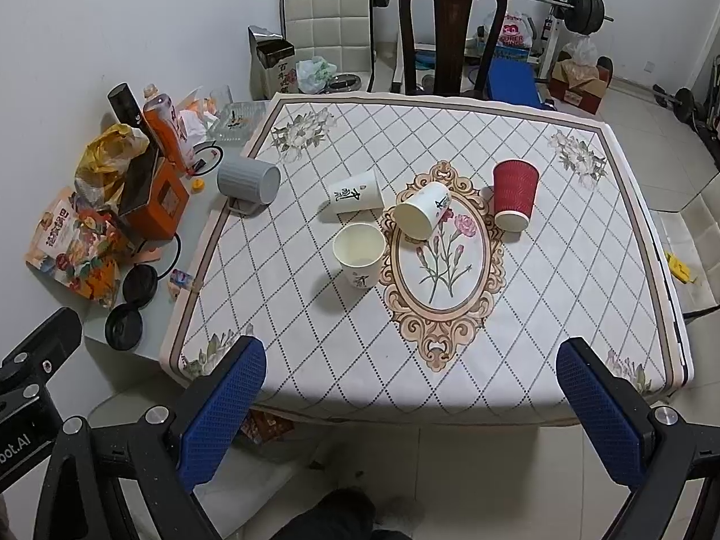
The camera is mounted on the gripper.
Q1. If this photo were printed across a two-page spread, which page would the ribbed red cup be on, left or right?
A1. Right

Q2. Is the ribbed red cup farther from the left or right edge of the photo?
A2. Left

